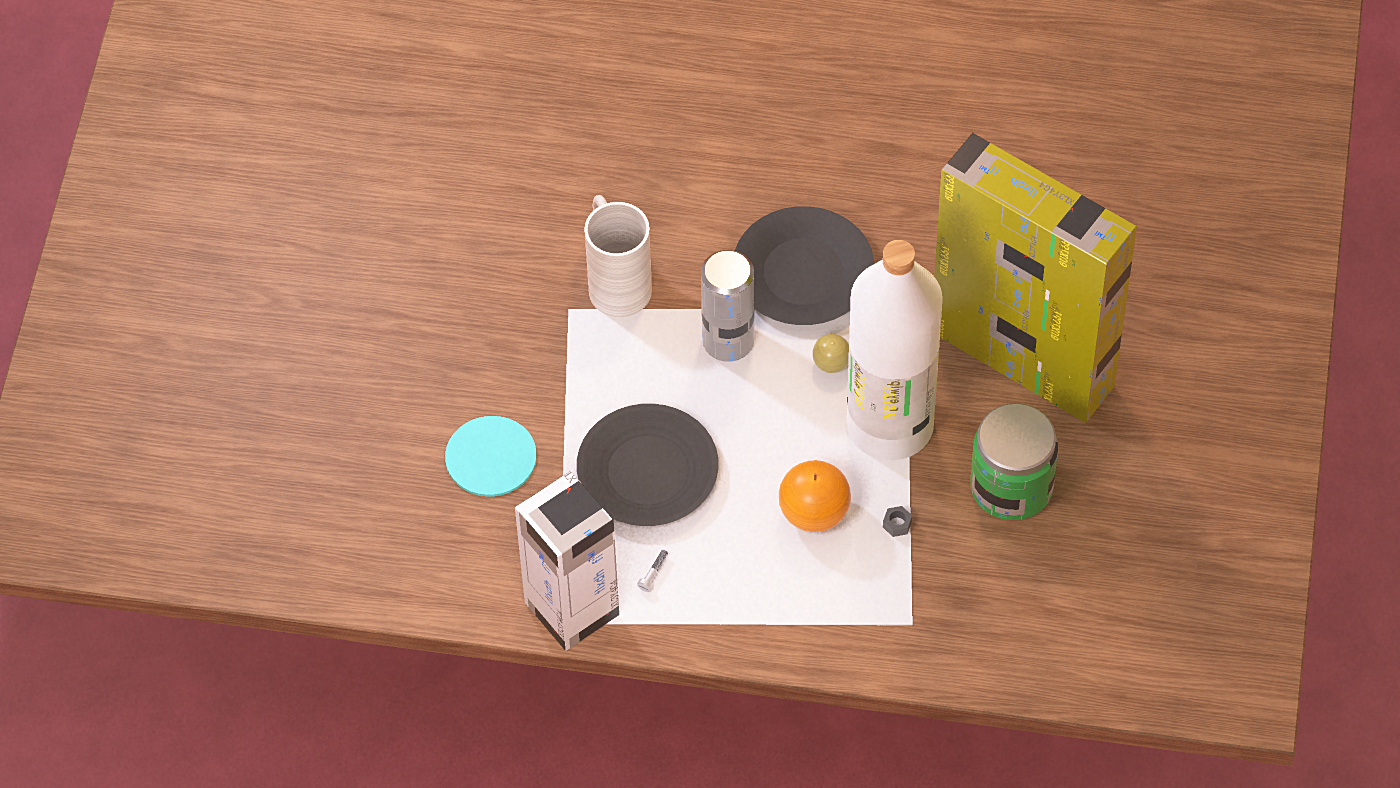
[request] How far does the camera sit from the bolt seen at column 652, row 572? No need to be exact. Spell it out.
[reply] thirteen feet
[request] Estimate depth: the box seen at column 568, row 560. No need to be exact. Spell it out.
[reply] thirteen feet
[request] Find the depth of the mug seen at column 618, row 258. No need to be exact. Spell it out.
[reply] thirteen feet
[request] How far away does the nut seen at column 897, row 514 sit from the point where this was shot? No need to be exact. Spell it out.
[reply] thirteen feet
